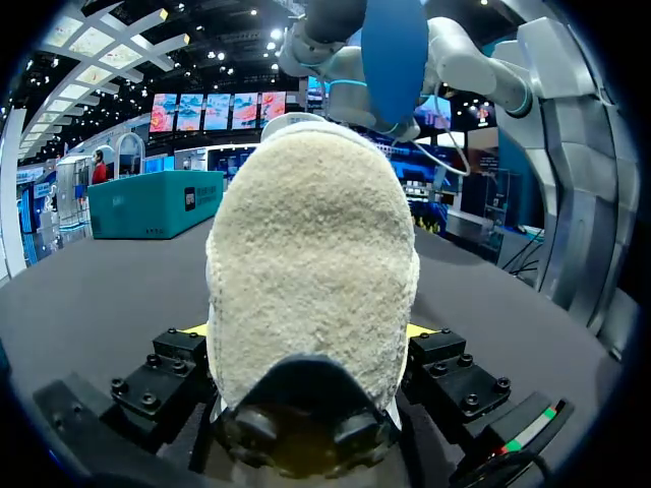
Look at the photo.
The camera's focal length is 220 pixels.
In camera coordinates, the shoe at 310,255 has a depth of 5.6 centimeters.
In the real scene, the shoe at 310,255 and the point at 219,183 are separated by 67.9 centimeters, point to point.
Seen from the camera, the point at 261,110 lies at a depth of 440.2 centimeters.
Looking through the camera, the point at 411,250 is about 6.2 centimeters away.
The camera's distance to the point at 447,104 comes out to 249.1 centimeters.
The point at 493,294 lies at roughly 19.9 centimeters from the camera.
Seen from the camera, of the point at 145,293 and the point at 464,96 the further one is the point at 464,96.
